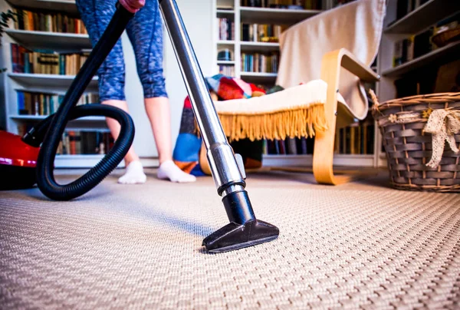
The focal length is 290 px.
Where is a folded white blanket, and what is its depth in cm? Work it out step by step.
Location: (276, 113)
Endpoints: (221, 123), (323, 106)
Size in pixels = sqrt((323 - 221)**2 + (123 - 106)**2) = 103 px
True size ~ 45.6 cm
Depth = focal length * true size / size in pixels = 290 * 45.6 / 103 = 128.4 cm
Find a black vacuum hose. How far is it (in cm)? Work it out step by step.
Location: (72, 113)
Endpoints: (57, 199), (121, 5)
Size in pixels = sqrt((121 - 57)**2 + (199 - 5)**2) = 204 px
True size ~ 63.9 cm
Depth = focal length * true size / size in pixels = 290 * 63.9 / 204 = 90.8 cm
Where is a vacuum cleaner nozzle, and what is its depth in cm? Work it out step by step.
Location: (239, 226)
Endpoints: (206, 249), (254, 216)
Size in pixels = sqrt((254 - 206)**2 + (249 - 216)**2) = 58 px
True size ~ 11.0 cm
Depth = focal length * true size / size in pixels = 290 * 11.0 / 58 = 55.0 cm
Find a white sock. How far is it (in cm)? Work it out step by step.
Location: (174, 173)
Endpoints: (159, 168), (195, 180)
Size in pixels = sqrt((195 - 159)**2 + (180 - 168)**2) = 38 px
True size ~ 17.2 cm
Depth = focal length * true size / size in pixels = 290 * 17.2 / 38 = 131.3 cm
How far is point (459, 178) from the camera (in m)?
0.988
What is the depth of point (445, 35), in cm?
162.7
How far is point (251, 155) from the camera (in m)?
1.936
